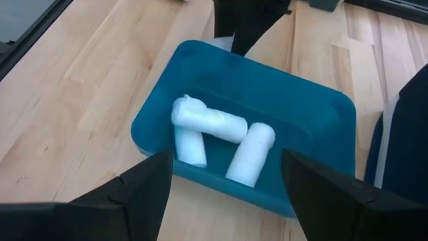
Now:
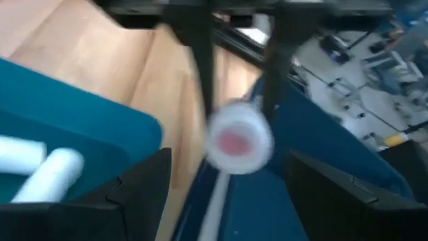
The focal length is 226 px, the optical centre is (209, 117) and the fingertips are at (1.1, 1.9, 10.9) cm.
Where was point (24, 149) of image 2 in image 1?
[236, 121]
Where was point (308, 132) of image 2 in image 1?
out of view
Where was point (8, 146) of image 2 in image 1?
[226, 119]
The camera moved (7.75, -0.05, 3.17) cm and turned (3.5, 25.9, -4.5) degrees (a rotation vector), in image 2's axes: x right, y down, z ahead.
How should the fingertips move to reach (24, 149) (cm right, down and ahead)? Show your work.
In image 1: (236, 121)
Lens distortion: small
Without the rotation = (236, 121) rotated by (-3.5, -25.9, 4.5) degrees = (130, 134)
Shift in x = 130 - 24 = 106 px
Pixels from centre = 130 - 209 = -79 px
Depth = (focal length * move right - pixels from centre * move ahead) / shift = (226 * 7.75 - (-79) * 3.17) / 106 = (1751.5 - (-250.43)) / 106 = 2001.93 / 106 = 18.9 cm
Right of the camera: about -15.7 cm
Down from the camera: about 2.8 cm
From the fingertips = (right, down, depth) - fingertips = (-15.7, 2.8, 18.9) - (1.1, 1.9, 10.9) = (-16.8, 0.9, 8.0) cm
Would closing now pinch that exact spot? no
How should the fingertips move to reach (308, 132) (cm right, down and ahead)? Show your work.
In image 1: out of view, so can't triangulate
Depth by eye: about 32.4 cm
Right of the camera: about 14.3 cm
Down from the camera: about 2.3 cm
From the fingertips = (right, down, depth) - fingertips = (14.3, 2.3, 32.4) - (1.1, 1.9, 10.9) = (13.2, 0.4, 21.5) cm
Would closing now pinch that exact spot? no
